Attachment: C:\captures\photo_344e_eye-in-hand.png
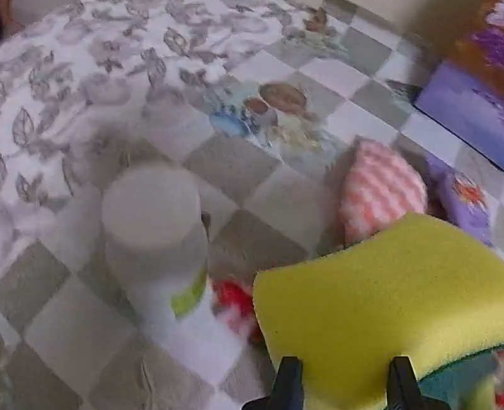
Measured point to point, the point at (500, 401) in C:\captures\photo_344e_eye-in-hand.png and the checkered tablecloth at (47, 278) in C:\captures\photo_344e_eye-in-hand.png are 35.6 centimetres apart.
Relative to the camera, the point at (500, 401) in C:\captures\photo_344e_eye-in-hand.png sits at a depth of 22.1 centimetres.
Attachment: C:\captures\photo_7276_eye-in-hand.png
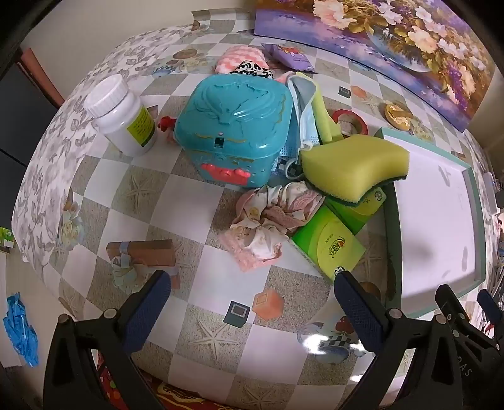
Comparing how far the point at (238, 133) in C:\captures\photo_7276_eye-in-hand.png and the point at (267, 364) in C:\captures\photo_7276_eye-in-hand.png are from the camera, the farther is the point at (267, 364) in C:\captures\photo_7276_eye-in-hand.png.
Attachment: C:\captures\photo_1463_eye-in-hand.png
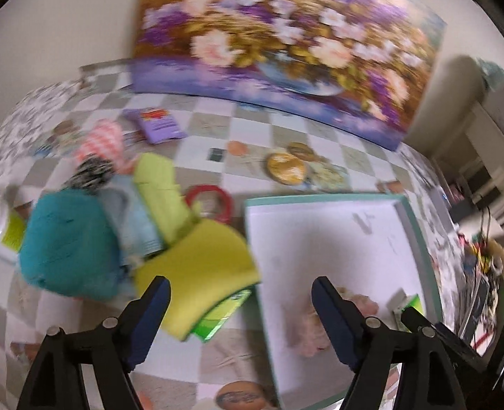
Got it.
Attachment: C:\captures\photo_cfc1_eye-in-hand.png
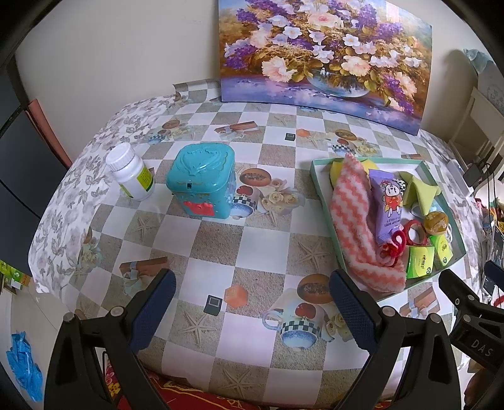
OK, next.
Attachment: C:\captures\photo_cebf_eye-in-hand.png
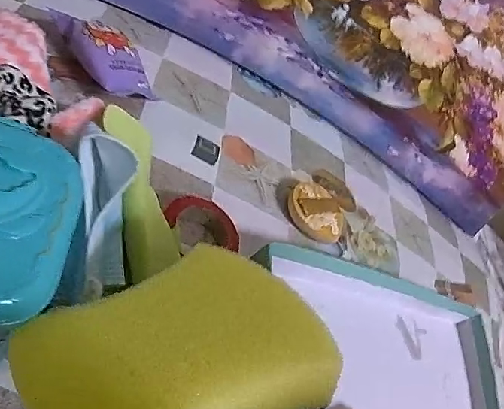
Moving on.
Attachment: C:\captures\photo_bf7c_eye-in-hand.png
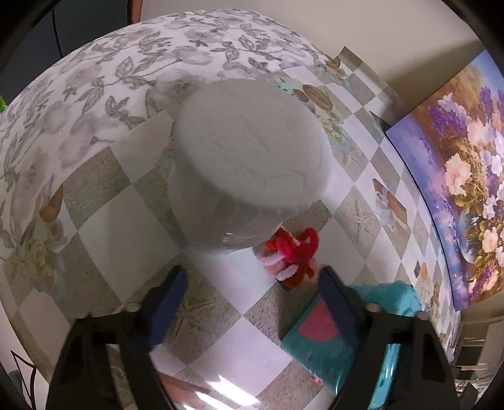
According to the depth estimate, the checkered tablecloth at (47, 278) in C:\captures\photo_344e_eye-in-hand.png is 25.6 centimetres from the camera.
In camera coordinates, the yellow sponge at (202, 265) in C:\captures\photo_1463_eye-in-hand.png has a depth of 15.7 centimetres.
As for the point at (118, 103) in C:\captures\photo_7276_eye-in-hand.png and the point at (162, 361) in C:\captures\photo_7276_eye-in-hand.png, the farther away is the point at (162, 361) in C:\captures\photo_7276_eye-in-hand.png.
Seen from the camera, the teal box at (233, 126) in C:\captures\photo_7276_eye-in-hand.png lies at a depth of 11.6 centimetres.
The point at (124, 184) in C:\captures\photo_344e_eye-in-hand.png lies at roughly 18.5 centimetres from the camera.
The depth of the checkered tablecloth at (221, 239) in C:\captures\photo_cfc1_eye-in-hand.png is 26.8 centimetres.
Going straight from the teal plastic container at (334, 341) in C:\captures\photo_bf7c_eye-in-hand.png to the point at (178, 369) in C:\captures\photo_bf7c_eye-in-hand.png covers 11.3 centimetres.
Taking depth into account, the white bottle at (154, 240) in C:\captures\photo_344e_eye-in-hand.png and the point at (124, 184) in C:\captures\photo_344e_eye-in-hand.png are 3.6 centimetres apart.
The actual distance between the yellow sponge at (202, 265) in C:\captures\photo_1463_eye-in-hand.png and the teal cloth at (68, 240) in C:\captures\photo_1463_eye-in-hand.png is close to 10.5 centimetres.
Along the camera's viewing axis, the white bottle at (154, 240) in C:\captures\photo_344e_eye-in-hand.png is 17.0 centimetres out.
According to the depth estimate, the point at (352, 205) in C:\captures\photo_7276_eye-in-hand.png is 13.4 centimetres from the camera.
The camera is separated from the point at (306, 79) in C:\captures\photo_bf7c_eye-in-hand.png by 23.3 centimetres.
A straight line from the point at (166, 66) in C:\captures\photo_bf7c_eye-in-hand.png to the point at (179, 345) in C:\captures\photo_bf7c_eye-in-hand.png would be 28.4 centimetres long.
